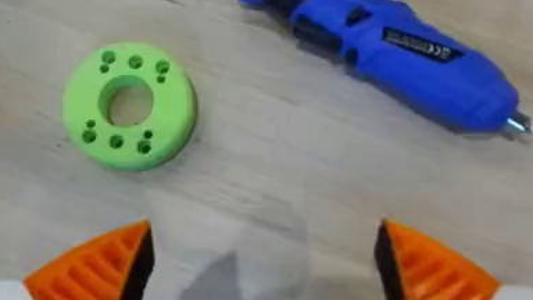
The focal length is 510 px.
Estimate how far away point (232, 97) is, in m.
0.363
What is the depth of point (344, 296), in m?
0.340
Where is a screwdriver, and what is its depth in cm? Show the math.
Position in the image: (361, 27)
Opposite edges: (371, 81), (412, 12)
Size in the image = √((412 - 371)² + (81 - 12)²) = 80 px
Actual size ≈ 5.0 cm
Depth = focal length × actual size / size in the image = 510 × 5.0 / 80 = 31.9 cm
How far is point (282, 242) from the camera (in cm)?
34.7
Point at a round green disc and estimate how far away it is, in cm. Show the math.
Position in the image: (131, 147)
Opposite edges: (71, 76), (189, 135)
Size in the image = √((189 - 71)² + (135 - 76)²) = 132 px
Actual size ≈ 9.2 cm
Depth = focal length × actual size / size in the image = 510 × 9.2 / 132 = 35.5 cm
